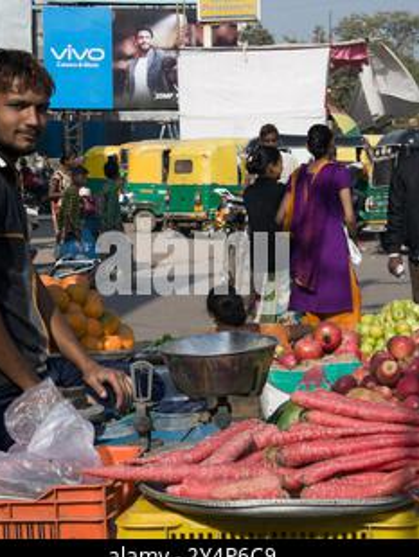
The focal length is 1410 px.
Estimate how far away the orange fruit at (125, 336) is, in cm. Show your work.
Endpoints: (124, 323), (129, 350)
Physical size ≈ 14.8 cm
Apparent size = √((129 - 124)² + (350 - 323)²) = 27 px
Depth = focal length · physical size / apparent size = 1410 · 14.8 / 27 = 772.9 cm
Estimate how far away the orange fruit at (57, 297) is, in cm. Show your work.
Endpoints: (53, 285), (65, 310)
Physical size ≈ 15.4 cm
Apparent size = √((65 - 53)² + (310 - 285)²) = 28 px
Depth = focal length · physical size / apparent size = 1410 · 15.4 / 28 = 775.5 cm
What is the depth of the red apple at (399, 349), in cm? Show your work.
Endpoints: (386, 347), (415, 347)
Physical size ≈ 12.9 cm
Apparent size = 415 - 386 = 29 px
Depth = focal length · physical size / apparent size = 1410 · 12.9 / 29 = 627.2 cm
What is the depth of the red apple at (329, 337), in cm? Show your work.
Endpoints: (327, 322), (327, 353)
Physical size ≈ 15.9 cm
Apparent size = 353 - 322 = 31 px
Depth = focal length · physical size / apparent size = 1410 · 15.9 / 31 = 723.2 cm
